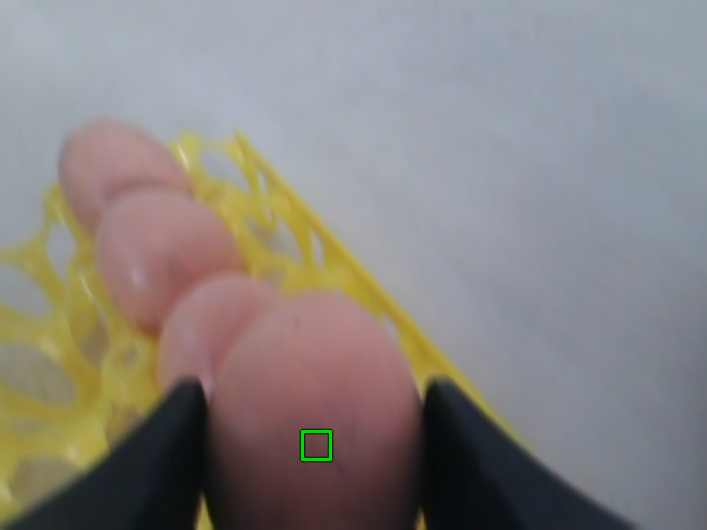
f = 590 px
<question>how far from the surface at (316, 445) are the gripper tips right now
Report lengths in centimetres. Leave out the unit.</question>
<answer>2.8</answer>
